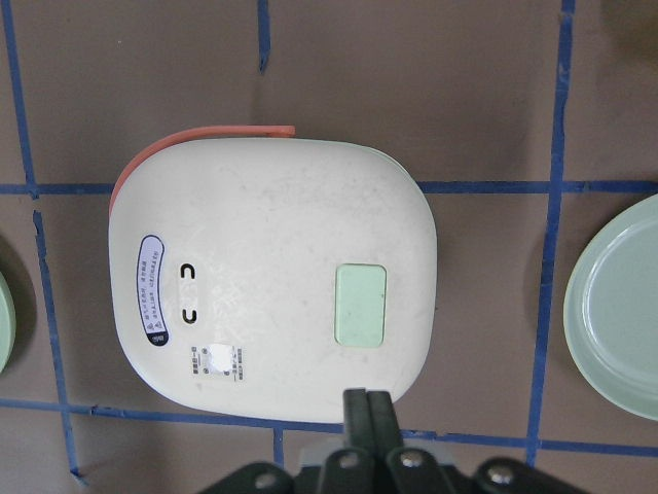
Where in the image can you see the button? <360, 305>
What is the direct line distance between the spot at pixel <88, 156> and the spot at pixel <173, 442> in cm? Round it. Roughly 31 cm.
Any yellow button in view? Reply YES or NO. NO.
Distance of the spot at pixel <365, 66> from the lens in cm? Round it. Roughly 40 cm.
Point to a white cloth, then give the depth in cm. No white cloth in view, so I can't say.
